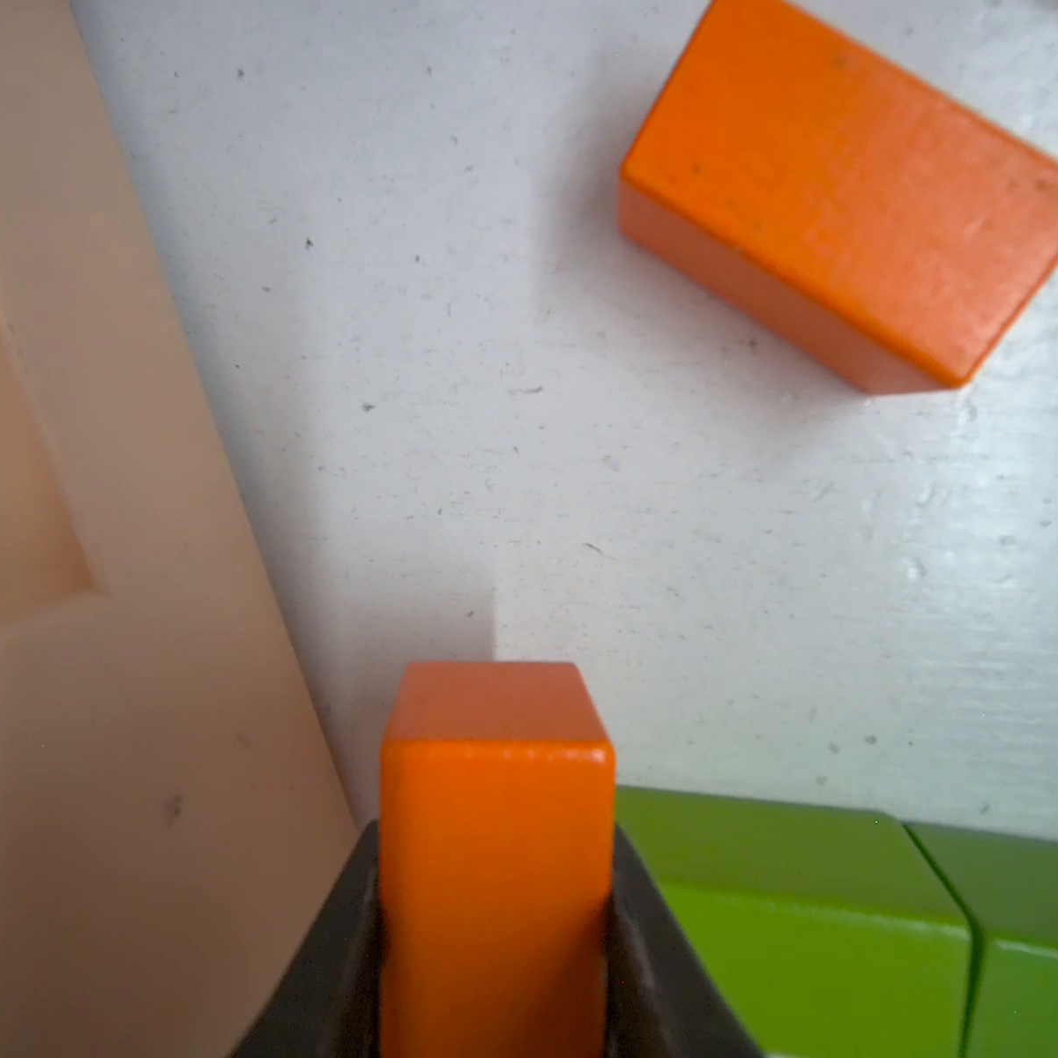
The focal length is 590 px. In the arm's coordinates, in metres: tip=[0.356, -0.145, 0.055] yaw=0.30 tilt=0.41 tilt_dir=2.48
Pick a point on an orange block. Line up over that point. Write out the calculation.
Orange block: at (494, 826)
Spot straight below the gripper: (487, 854)
Error right in the image ≈ 0.007 m
Error up in the image ≈ 0.018 m
Image right, in the arm's axes = (cos(yaw), sin(yaw)) = (cos(0.30), sin(0.30)) = (0.955, 0.296)
Image up, in the arm's axes = (-sin(yaw), cos(yaw)) = (-0.296, 0.955)
Move = error right × image right + error up × image up = 0.007 × (0.955, 0.296) + 0.018 × (-0.296, 0.955) = (0.001, 0.019) m
New position = tip + move = (0.356, -0.145) + (0.001, 0.019) = (0.357, -0.126) m
Distance to move = √(0.001² + 0.019²) = 0.019 m
Lined up before moving (within 0.02 m)? 0.019 < 0.02, so yes
